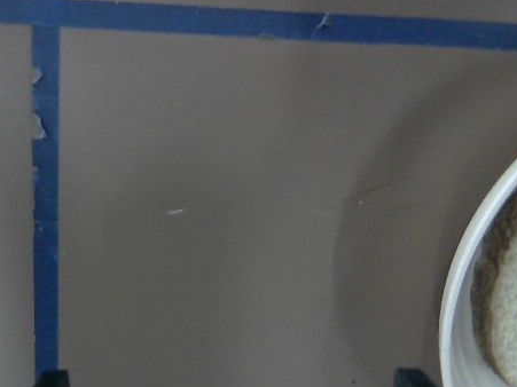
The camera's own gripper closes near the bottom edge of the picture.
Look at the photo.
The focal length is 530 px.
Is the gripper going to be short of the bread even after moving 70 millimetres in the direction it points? No
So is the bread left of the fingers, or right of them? right
